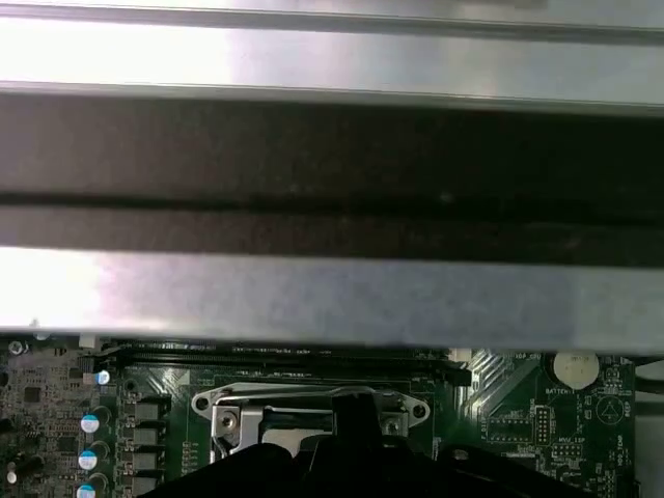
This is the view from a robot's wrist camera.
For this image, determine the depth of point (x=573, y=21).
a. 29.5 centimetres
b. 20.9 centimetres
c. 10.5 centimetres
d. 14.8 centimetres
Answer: b
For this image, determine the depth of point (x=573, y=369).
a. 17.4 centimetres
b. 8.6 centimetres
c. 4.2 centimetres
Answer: a
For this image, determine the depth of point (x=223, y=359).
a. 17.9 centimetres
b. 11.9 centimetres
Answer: a
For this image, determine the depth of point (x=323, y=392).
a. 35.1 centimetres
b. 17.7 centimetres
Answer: b
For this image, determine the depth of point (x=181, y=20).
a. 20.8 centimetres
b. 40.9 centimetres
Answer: a
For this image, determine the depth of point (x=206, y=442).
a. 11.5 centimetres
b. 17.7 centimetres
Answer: b
